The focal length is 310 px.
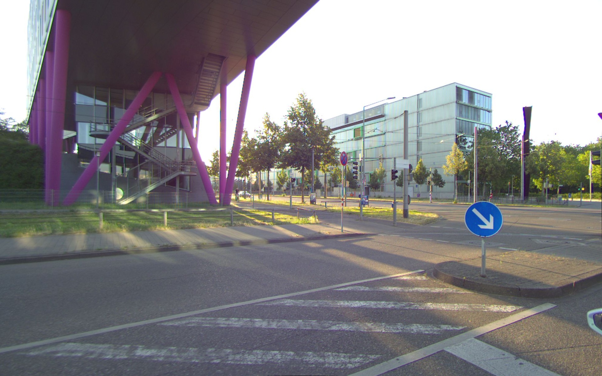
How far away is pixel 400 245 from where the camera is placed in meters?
9.29

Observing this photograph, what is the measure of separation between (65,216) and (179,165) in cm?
1687

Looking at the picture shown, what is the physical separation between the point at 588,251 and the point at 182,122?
29672mm

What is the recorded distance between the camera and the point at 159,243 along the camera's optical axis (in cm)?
889

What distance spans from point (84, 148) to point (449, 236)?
115 ft

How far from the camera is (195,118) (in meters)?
41.3

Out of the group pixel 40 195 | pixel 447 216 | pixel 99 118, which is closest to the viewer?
pixel 447 216

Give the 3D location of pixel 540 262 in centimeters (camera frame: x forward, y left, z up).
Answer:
(620, -476, -140)

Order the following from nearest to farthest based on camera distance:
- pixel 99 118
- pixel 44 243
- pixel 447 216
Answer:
pixel 44 243, pixel 447 216, pixel 99 118

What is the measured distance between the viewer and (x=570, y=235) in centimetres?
1099

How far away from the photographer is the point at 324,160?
132 ft

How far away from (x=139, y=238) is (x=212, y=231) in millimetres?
2329

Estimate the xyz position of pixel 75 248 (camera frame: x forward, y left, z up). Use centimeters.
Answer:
(781, 577, -143)

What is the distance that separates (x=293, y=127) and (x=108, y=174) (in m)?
20.3

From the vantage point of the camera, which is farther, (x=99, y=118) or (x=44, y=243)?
(x=99, y=118)

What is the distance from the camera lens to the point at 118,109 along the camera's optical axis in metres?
32.4

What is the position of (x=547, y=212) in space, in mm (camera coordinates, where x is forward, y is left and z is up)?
(21136, -16698, -1477)

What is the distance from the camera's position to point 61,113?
69.8 feet

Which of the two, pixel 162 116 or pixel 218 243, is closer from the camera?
pixel 218 243

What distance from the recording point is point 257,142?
46518mm

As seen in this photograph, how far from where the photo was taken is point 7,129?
173 ft

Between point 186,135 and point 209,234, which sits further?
point 186,135

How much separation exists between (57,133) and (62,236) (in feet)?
54.2
